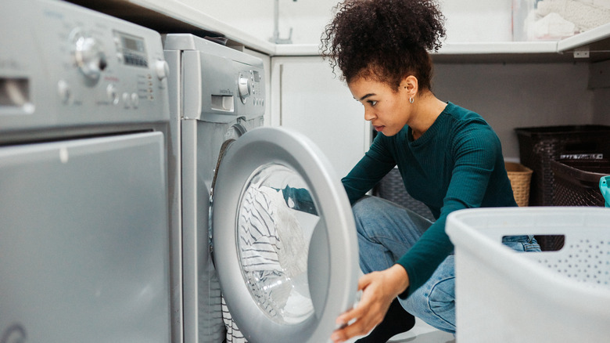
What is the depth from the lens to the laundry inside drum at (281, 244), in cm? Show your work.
Edge pixels: (276, 165), (276, 319)
Physical size across the view ~ 35.4 cm
Size in the image = 319 - 165 = 154 px
Focal length ~ 490 px
Distance = focal length * physical size / size in the image = 490 * 35.4 / 154 = 112.6 cm
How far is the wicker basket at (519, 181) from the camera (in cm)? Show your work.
Edge pixels: (515, 161), (527, 206)
Physical size across the view ~ 20.9 cm
Size in the image = sqrt((527 - 515)**2 + (206 - 161)**2) = 47 px
Distance = focal length * physical size / size in the image = 490 * 20.9 / 47 = 217.9 cm
